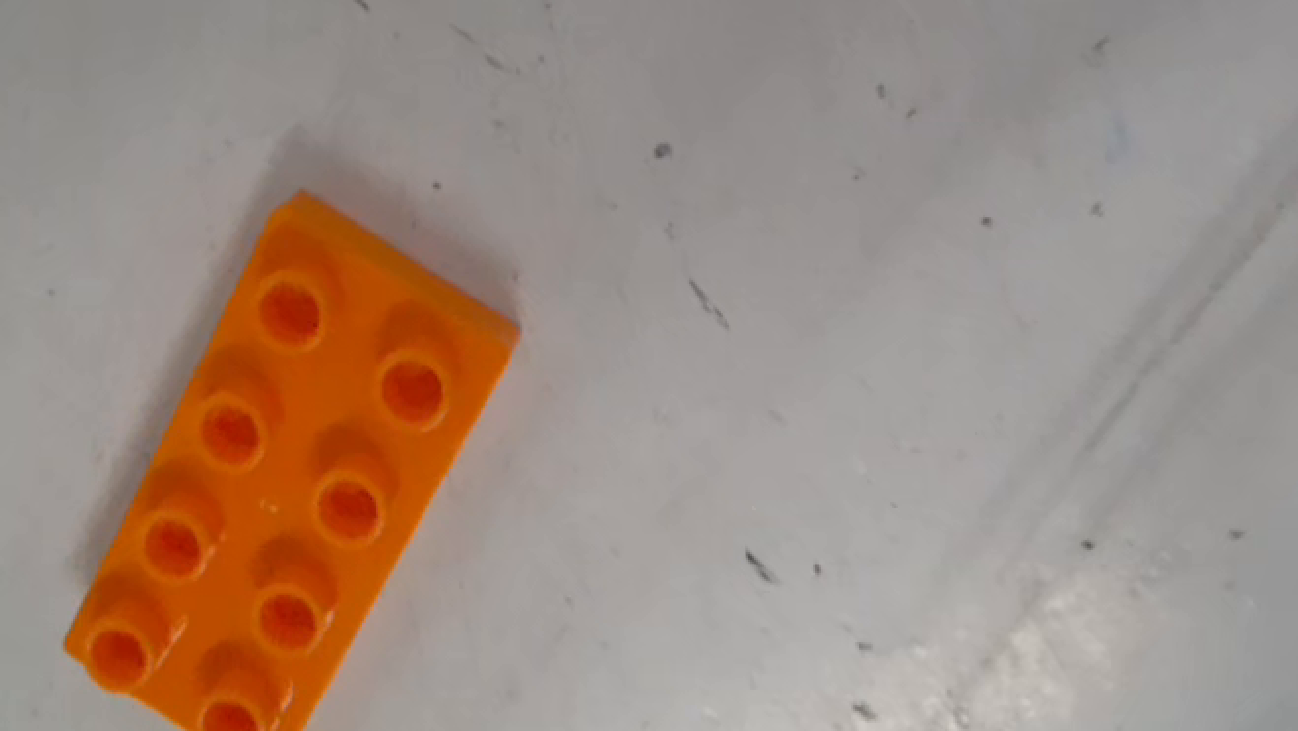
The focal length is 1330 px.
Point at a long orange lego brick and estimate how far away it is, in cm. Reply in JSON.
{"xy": [337, 393], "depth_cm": 15.7}
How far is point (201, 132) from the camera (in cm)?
16.3
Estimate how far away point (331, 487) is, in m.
0.157
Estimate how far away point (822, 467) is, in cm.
15.9
